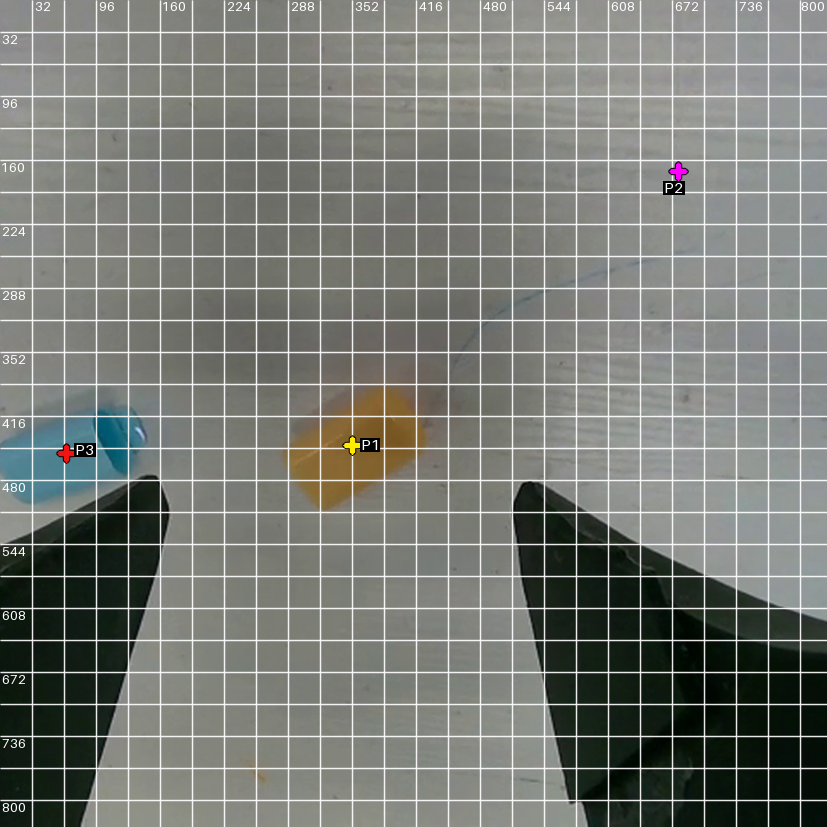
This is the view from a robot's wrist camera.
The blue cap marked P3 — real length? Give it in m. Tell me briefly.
0.047 m end to end.
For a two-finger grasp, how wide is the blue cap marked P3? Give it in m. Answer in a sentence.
I'd say 0.025 m.
